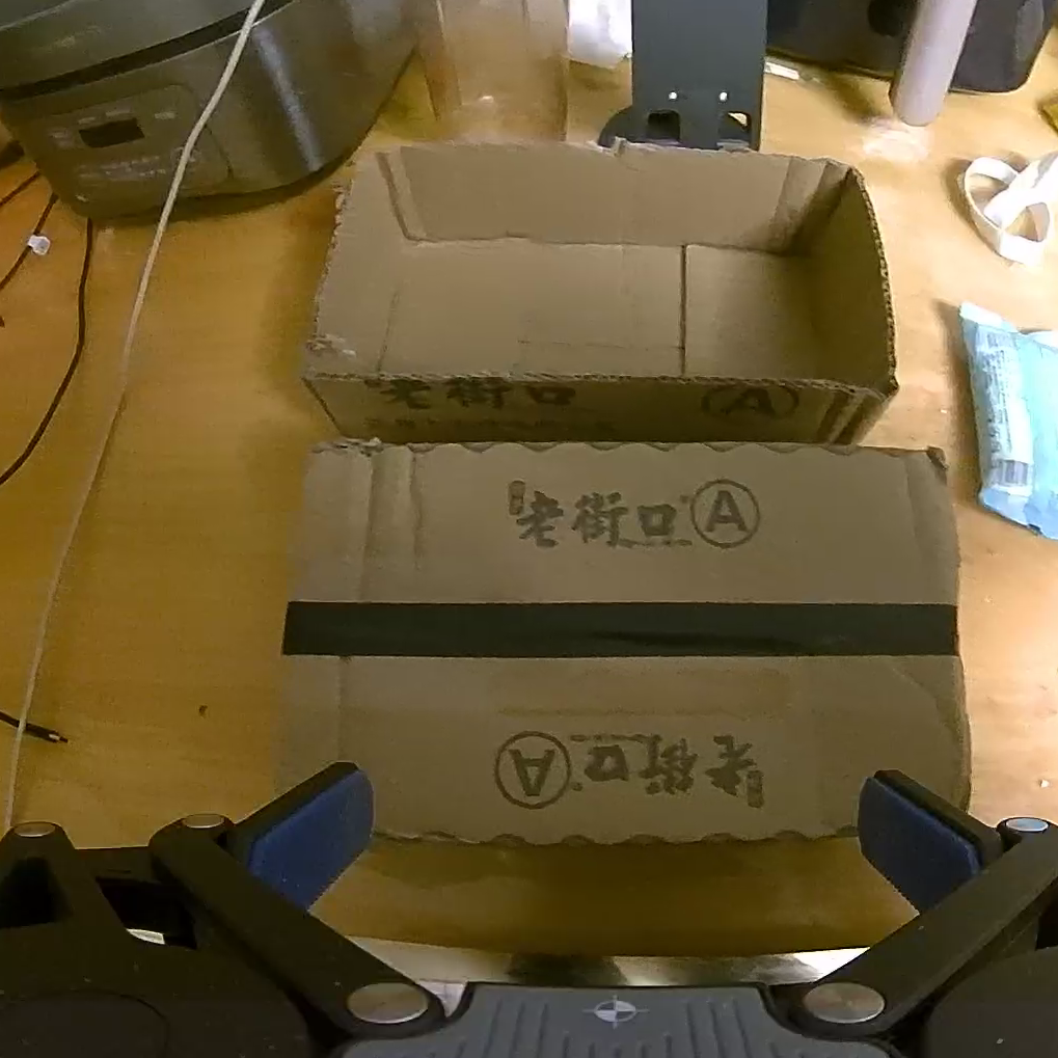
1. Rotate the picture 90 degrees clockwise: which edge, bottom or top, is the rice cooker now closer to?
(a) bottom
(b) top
b
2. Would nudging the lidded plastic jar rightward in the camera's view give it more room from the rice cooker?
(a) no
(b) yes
b
